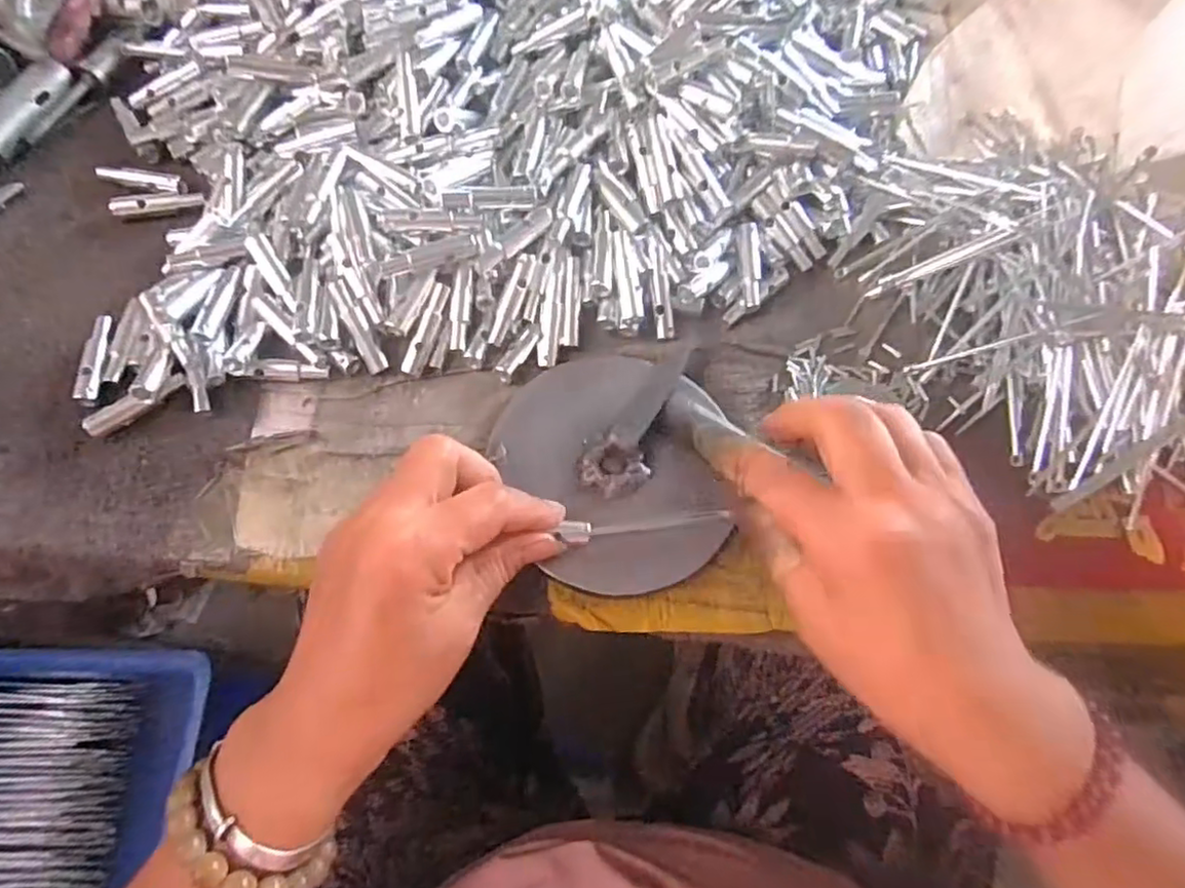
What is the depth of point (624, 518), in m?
0.322
